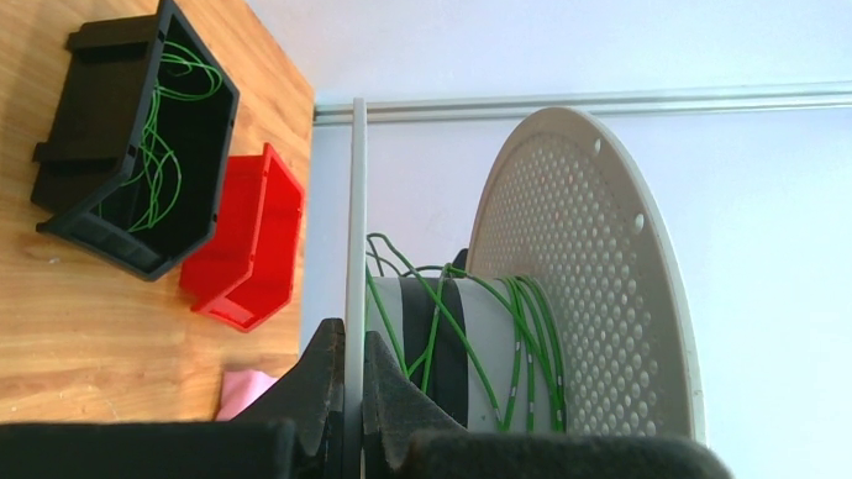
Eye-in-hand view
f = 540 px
- the black bin size along longest axis (cm): 18.7
- the black bin range from camera (cm): 33.6
- width of the black bin in scene (cm): 13.0
